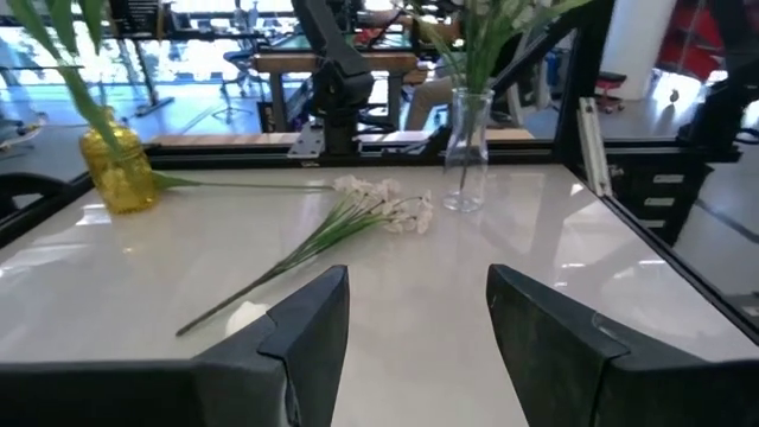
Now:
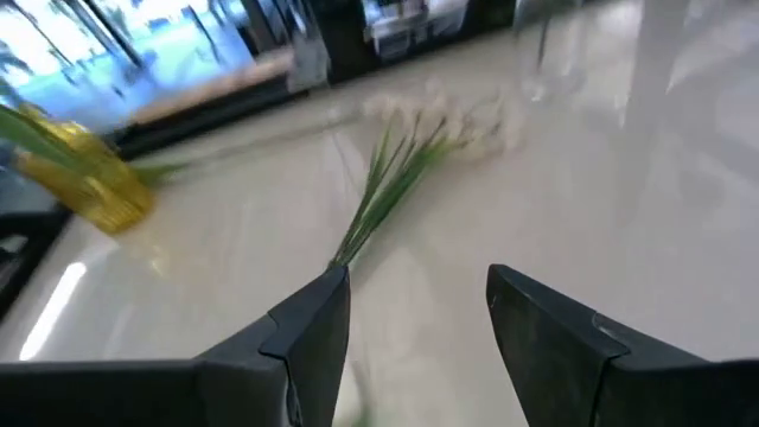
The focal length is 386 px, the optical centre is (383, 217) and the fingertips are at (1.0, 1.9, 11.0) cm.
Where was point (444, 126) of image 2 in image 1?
[382, 204]
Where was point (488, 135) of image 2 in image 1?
[409, 219]
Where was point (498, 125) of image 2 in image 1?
[417, 215]
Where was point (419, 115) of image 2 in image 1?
[367, 193]
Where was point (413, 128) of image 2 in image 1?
[361, 200]
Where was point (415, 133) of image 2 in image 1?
[362, 203]
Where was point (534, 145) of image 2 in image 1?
[439, 235]
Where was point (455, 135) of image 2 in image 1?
[387, 212]
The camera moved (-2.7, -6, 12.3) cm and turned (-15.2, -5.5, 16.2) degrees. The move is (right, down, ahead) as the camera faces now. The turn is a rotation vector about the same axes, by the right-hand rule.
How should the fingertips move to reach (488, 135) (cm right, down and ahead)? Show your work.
Match in image 1: (409, 219)
Lens distortion: small
Without the rotation = (409, 219) rotated by (15.2, 5.5, -16.2) degrees = (433, 102)
Parallax in x = 433 - 488 = -55 px
Pixels from centre = 433 - 383 = 50 px
Depth = (focal length · move right - pixels from centre · move ahead) / parallax = (386 · (-2.7) - 50 · 12.3) / (-55) = (-1042.2 - 615) / (-55) = -1657.2 / (-55) = 30.1 cm
Right of the camera = (x - centre x) · depth / focal length = (488 - 383) · 30.1 / 386 = 8.2 cm
Down from the camera = (y - centre y) · depth / focal length = (135 - 217) · 30.1 / 386 = -6.4 cm
Offset = (right, down, depth) - fingertips = (8.2, -6.4, 30.1) - (1.0, 1.9, 11.0) = (7.2, -8.3, 19.1) cm
Between the fingers? no
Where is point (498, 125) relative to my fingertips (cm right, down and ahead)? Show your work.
Match in image 1: (417, 215)
Lens distortion: small
Without the rotation = (417, 215) rotated by (15.2, 5.5, -16.2) degrees = (440, 95)
Parallax in x = 440 - 498 = -58 px
Pixels from centre = 440 - 383 = 57 px
Depth = (focal length · move right - pixels from centre · move ahead) / parallax = (386 · (-2.7) - 57 · 12.3) / (-58) = (-1042.2 - 701.1) / (-58) = -1743.3 / (-58) = 30.1 cm
Right of the camera = (x - centre x) · depth / focal length = (498 - 383) · 30.1 / 386 = 9.0 cm
Down from the camera = (y - centre y) · depth / focal length = (125 - 217) · 30.1 / 386 = -7.2 cm
Offset = (right, down, depth) - fingertips = (9.0, -7.2, 30.1) - (1.0, 1.9, 11.0) = (8.0, -9.1, 19.1) cm
Between the fingers? no
